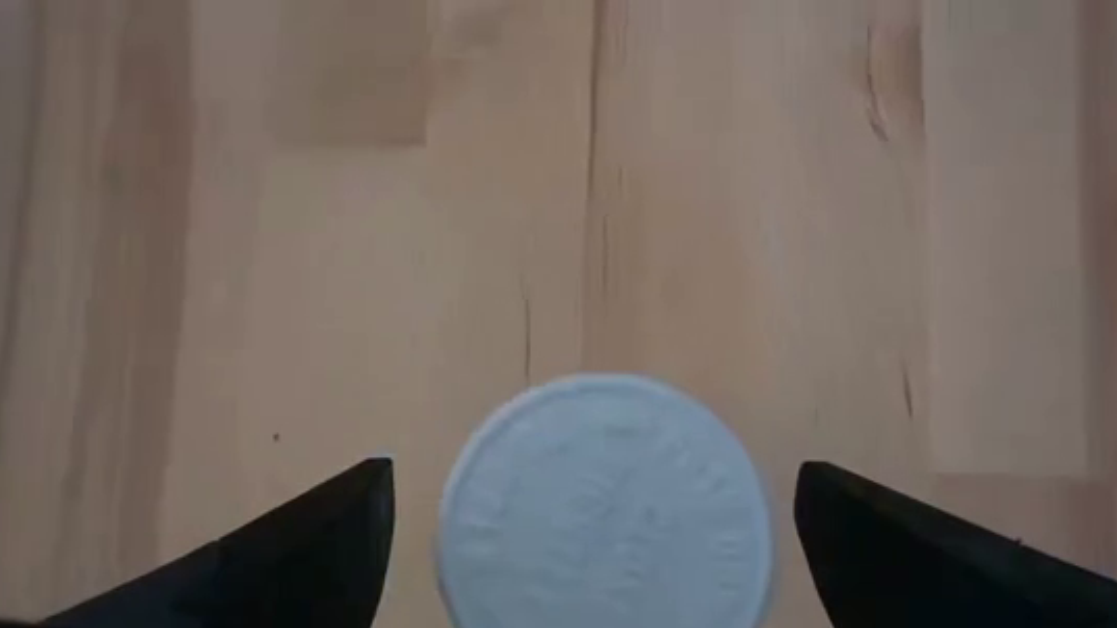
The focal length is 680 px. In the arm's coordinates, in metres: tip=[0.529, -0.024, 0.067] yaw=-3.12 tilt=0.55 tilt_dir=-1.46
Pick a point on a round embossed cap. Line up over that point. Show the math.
Round embossed cap: pixel (606, 552)
Where the gripper would land: (609, 498)
Gap right in the image ≈ -0.001 m
Gap up in the image ≈ -0.008 m
Image right, in the arm's axes = (cos(yaw), sin(yaw)) = (cos(-3.12), sin(-3.12)) = (-1.000, -0.022)
Image up, in the arm's axes = (-sin(yaw), cos(yaw)) = (0.022, -1.000)
Move = gap right * image right + gap up * image up = -0.001 * (-1.000, -0.022) + (-0.008) * (0.022, -1.000) = (0.001, 0.008) m
Target = tip + move = (0.529, -0.024) + (0.001, 0.008) = (0.530, -0.016) m
Distance to move = sqrt(0.001^2 + 0.008^2) = 0.008 m
Lined up already (within 0.02 m)? 0.008 < 0.02, so yes
